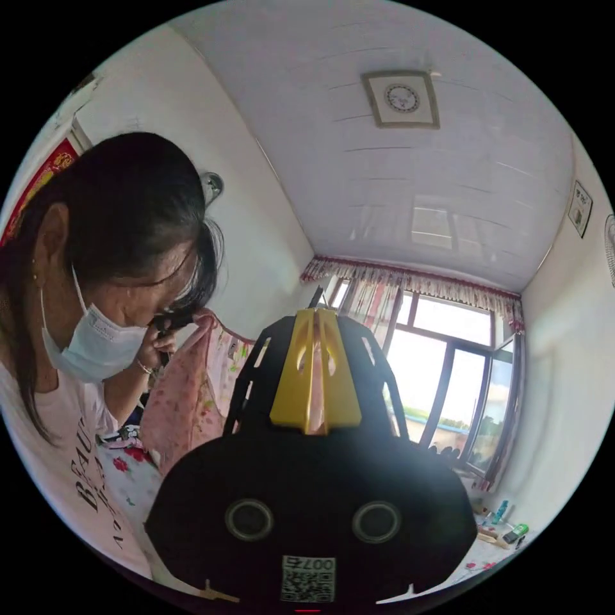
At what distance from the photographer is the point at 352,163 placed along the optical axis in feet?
4.72

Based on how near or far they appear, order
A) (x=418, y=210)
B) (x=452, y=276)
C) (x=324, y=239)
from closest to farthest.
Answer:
(x=418, y=210) < (x=452, y=276) < (x=324, y=239)

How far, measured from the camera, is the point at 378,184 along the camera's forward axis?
154.1 centimetres

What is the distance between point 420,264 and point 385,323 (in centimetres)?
102.6

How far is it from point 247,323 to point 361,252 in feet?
6.55

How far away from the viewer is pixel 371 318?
239.4 cm

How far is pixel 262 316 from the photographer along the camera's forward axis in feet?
8.27

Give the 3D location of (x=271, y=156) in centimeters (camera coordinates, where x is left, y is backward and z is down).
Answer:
(44.8, -168.6, -194.6)

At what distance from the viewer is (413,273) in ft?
7.72

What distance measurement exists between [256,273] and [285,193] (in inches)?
48.26

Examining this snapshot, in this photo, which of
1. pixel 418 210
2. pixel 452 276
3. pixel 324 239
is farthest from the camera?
pixel 324 239

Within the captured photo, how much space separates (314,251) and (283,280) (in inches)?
35.70

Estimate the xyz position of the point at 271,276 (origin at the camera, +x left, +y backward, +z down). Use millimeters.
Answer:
(527, -2490, -548)

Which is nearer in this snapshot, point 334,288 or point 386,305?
point 386,305

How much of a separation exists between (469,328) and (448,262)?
40.74 inches

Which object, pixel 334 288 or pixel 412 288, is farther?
pixel 334 288

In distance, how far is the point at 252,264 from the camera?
218.1cm

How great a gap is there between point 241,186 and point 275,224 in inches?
28.14

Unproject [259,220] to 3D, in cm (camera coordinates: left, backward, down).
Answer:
(62.6, -206.3, -119.8)

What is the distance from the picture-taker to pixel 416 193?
1411mm

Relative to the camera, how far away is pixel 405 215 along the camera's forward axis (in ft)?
5.65

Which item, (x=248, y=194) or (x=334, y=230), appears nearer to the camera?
(x=248, y=194)

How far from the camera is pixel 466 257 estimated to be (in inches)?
67.18
